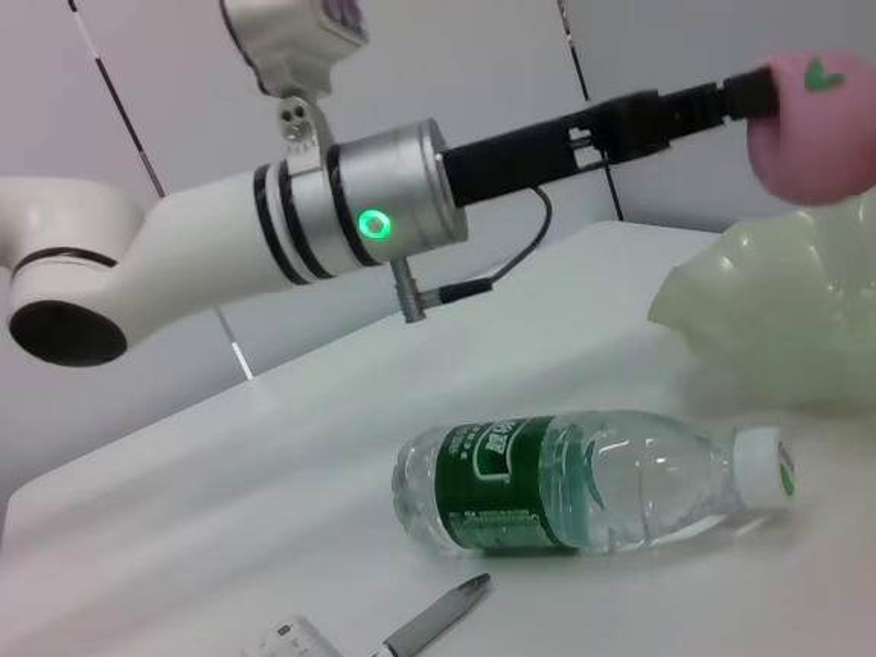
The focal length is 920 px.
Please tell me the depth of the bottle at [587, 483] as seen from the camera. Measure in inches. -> That's 15.1 in.
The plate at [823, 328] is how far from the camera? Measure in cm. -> Maybe 53.1 cm.
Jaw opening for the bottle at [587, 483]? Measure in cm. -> I'd estimate 6.1 cm.
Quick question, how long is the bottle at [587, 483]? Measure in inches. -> My estimate is 7.1 in.
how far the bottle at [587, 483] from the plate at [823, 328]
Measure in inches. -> My estimate is 8.7 in.
